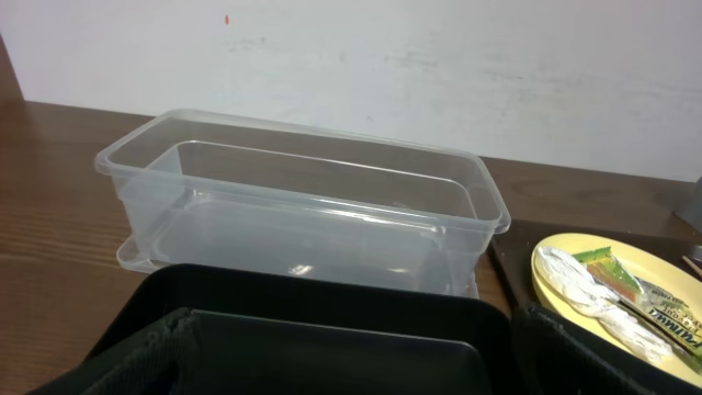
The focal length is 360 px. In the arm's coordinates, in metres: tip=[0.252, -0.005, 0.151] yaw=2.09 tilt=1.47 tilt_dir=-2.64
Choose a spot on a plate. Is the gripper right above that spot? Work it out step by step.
Plate: pixel (647, 267)
Spot straight below the gripper: below the picture
Offset right in the picture ~ 0.339 m
Offset up in the picture ~ 0.219 m
Picture right, in the arm's axes = (cos(yaw), sin(yaw)) = (cos(2.09), sin(2.09)) = (-0.496, 0.868)
Picture up, in the arm's axes = (-sin(yaw), cos(yaw)) = (-0.868, -0.496)
Move = offset right * picture right + offset up * picture up = 0.339 * (-0.496, 0.868) + 0.219 * (-0.868, -0.496) = (-0.358, 0.186) m
Target = tip + move = (0.252, -0.005) + (-0.358, 0.186) = (-0.106, 0.181) m
Distance to move = sqrt((-0.358)**2 + 0.186**2) = 0.403 m
Lined up (within 0.02 m)? 0.403 >= 0.02, so no
